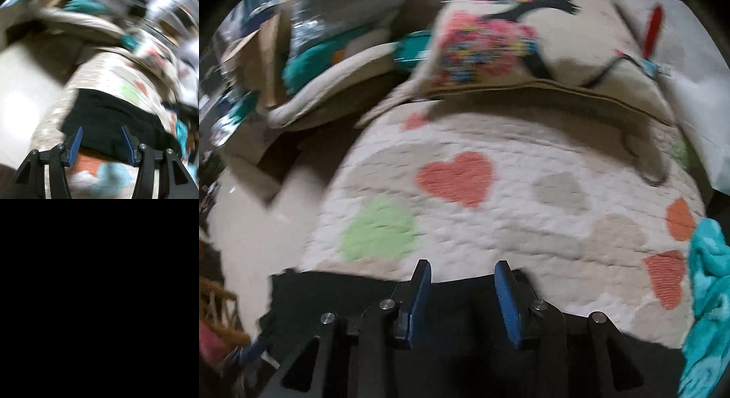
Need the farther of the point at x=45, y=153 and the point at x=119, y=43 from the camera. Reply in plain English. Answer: Comparing the point at x=119, y=43 and the point at x=45, y=153, the more distant object is the point at x=119, y=43.
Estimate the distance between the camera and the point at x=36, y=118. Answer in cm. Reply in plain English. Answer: The camera is separated from the point at x=36, y=118 by 40.3 cm.
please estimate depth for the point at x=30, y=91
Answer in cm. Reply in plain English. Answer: From where the picture was taken, the point at x=30, y=91 is about 44.5 cm away.
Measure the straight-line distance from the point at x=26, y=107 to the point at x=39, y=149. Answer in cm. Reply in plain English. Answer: In the real scene, the point at x=26, y=107 and the point at x=39, y=149 are separated by 38.8 cm, point to point.
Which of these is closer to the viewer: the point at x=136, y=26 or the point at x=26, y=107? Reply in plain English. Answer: Of the point at x=26, y=107 and the point at x=136, y=26, the one nearer the lens is the point at x=26, y=107.
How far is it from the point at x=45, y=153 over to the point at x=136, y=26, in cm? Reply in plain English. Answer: Measured point to point, the point at x=45, y=153 and the point at x=136, y=26 are 98.1 cm apart.
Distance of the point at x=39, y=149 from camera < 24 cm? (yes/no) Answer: yes
